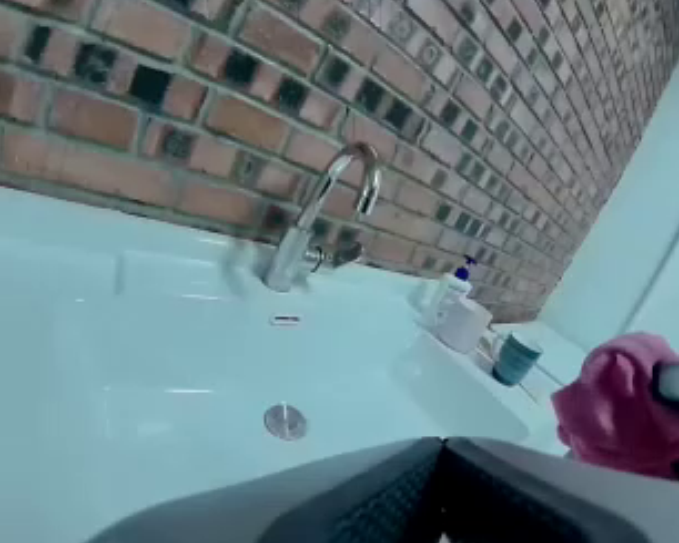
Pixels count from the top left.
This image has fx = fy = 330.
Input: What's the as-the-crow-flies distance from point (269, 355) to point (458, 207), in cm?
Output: Approx. 53.8 cm.
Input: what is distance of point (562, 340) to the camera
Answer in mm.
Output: Approx. 1172 mm.
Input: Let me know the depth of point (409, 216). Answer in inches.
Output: Approx. 27.2 in.
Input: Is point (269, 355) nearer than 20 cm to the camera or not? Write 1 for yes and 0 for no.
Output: 0
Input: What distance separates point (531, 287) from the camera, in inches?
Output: Approx. 45.6 in.
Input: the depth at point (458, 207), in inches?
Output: Approx. 29.2 in.
